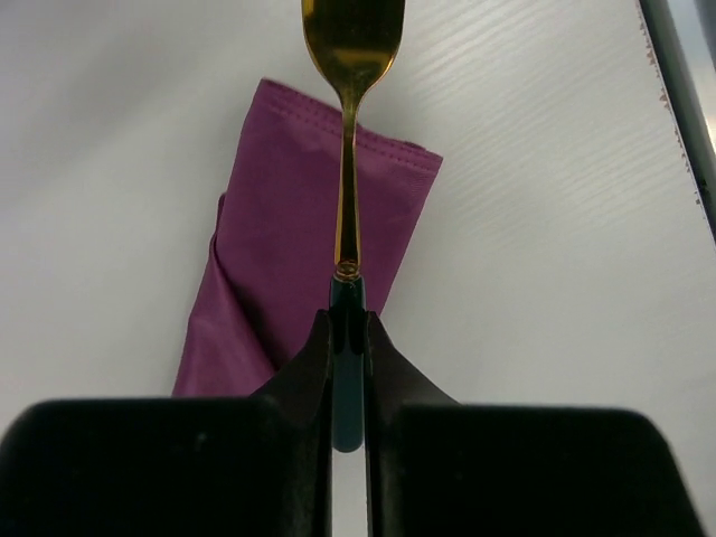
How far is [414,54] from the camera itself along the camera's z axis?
0.180 meters

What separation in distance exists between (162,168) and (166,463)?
7.74 inches

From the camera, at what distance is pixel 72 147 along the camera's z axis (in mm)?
199

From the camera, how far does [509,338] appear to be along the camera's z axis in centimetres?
22.9

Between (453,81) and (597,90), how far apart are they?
0.061 metres

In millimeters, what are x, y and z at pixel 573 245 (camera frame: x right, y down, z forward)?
(102, -12, 209)

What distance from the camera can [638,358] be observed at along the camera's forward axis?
231 millimetres

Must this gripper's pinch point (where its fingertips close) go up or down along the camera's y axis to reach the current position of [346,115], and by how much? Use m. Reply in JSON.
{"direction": "up", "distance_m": 0.058}

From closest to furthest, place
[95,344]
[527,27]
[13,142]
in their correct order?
[527,27]
[13,142]
[95,344]

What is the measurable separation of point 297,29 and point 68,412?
18.1 centimetres

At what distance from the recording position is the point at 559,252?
8.28 inches

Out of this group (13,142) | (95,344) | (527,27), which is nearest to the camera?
(527,27)

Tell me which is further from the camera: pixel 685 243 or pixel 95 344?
pixel 95 344

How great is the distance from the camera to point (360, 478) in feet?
0.883

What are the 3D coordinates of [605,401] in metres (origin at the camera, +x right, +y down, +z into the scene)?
(0.137, 0.072, 0.242)

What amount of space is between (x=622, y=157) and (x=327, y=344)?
0.535 feet

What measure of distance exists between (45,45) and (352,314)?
0.176 meters

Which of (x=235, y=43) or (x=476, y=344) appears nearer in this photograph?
(x=235, y=43)

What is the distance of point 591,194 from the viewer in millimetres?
199

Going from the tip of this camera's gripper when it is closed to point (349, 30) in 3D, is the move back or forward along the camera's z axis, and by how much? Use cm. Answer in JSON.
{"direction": "back", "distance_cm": 4.4}

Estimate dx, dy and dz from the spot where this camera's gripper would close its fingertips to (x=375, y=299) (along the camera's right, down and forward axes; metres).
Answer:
(0.011, -0.005, 0.063)

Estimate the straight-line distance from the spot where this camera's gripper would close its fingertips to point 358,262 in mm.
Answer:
28

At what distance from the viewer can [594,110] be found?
0.609 feet

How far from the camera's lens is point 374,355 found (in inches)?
4.18

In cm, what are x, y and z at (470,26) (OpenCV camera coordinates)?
(4.5, -9.9, 17.5)

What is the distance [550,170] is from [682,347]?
12.3cm

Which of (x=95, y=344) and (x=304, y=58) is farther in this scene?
(x=95, y=344)
